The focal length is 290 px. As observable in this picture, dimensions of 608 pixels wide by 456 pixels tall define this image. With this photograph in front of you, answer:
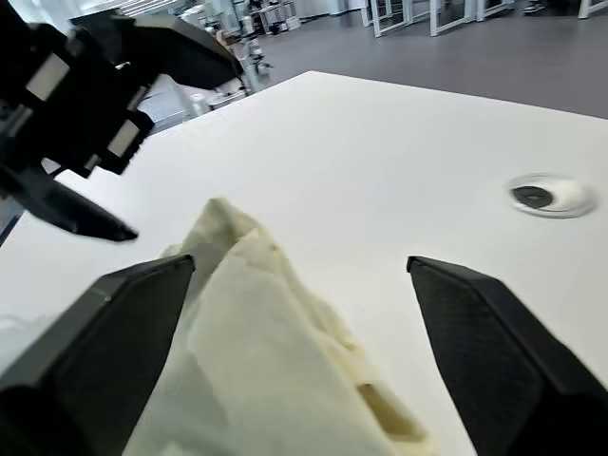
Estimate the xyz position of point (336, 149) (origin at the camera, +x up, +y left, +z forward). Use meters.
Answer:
(0.126, -0.043, 0.380)

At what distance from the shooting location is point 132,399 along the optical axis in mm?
66

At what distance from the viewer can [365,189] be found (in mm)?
296

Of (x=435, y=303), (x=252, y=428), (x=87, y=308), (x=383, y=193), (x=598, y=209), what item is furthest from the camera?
(x=383, y=193)

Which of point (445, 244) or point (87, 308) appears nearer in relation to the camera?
point (87, 308)

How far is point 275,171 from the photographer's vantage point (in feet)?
1.232

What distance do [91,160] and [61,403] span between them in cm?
15.0

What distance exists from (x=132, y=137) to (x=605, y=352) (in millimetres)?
273

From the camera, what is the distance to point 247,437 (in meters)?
0.141

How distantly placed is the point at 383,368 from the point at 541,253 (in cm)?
13.2

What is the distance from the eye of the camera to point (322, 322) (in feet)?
0.586

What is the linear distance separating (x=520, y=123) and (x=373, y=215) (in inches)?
8.21

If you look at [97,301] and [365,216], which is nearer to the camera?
[97,301]

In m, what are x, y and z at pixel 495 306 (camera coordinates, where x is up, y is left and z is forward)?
(-0.013, -0.040, 0.061)

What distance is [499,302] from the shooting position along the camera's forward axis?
0.062m

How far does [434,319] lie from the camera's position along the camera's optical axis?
8.5cm

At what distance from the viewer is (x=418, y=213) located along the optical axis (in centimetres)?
24.8

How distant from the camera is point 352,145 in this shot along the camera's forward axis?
1.232 feet

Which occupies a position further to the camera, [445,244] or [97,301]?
[445,244]

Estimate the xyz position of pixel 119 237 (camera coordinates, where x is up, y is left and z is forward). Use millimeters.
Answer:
(4, 99, 155)

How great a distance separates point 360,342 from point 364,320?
16 millimetres

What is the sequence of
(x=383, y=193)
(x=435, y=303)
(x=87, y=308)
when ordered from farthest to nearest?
(x=383, y=193) → (x=435, y=303) → (x=87, y=308)

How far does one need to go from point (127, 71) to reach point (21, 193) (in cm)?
8.4
